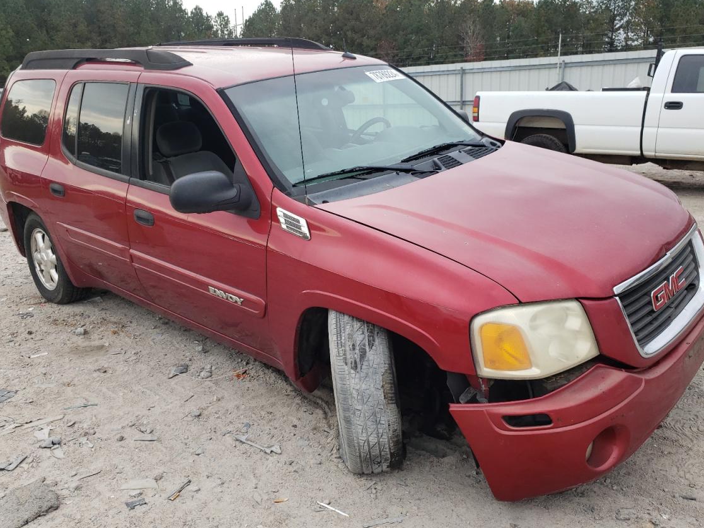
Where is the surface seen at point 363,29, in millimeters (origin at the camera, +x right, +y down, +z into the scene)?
(999, -20403, 59302)

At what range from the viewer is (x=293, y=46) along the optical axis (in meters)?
4.60

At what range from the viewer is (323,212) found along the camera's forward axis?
2.89 meters

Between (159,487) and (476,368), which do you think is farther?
(159,487)

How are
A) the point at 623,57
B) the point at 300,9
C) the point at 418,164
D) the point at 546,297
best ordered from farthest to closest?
1. the point at 300,9
2. the point at 623,57
3. the point at 418,164
4. the point at 546,297

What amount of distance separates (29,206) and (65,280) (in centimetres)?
59

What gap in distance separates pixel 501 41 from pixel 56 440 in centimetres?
5600

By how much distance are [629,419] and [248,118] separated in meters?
2.16

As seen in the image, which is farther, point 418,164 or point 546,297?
point 418,164

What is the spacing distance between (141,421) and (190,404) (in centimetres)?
28

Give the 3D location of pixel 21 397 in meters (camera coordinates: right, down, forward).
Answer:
(-1.90, 0.77, 3.91)

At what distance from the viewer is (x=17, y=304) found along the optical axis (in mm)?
5493

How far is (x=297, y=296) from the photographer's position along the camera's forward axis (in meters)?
2.96

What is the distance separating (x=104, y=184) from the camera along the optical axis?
4030 mm

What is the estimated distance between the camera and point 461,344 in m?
2.39

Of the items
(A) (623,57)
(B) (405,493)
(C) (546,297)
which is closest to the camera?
(C) (546,297)

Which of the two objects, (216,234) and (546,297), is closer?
(546,297)

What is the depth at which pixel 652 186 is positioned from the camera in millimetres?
3382

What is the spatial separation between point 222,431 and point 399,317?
1.37 m

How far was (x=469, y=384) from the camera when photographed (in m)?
2.56

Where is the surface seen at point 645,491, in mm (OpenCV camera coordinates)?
(1202, 935, 2738)

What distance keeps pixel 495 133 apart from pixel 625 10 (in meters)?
54.7

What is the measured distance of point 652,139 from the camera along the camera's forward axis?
8562 mm
